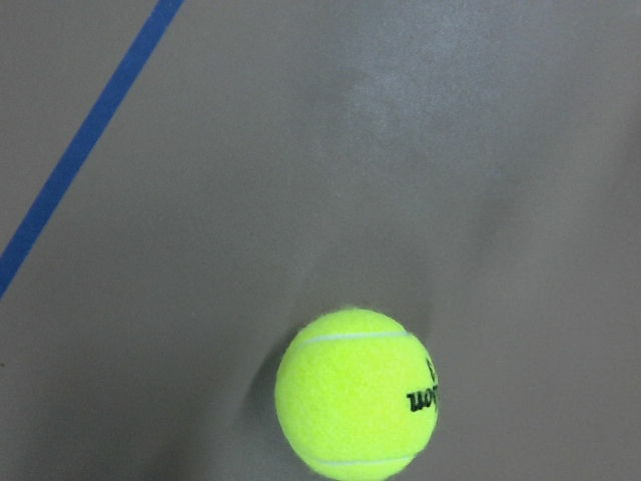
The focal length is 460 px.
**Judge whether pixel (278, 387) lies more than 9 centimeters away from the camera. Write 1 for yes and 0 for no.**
1

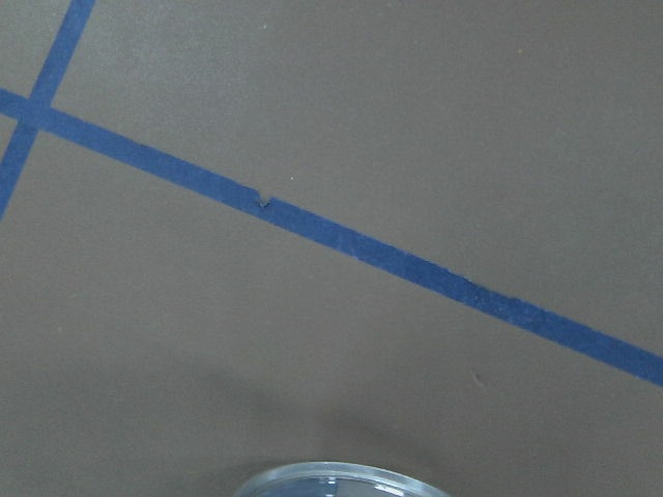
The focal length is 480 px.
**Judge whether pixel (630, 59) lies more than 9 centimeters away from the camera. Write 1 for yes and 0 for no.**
1

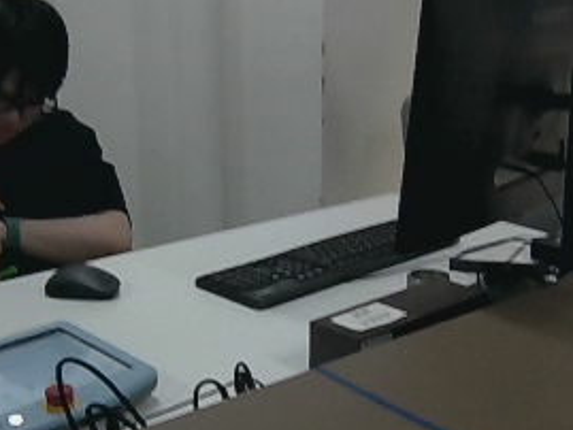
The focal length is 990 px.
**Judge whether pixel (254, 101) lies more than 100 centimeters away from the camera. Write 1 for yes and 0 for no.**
1

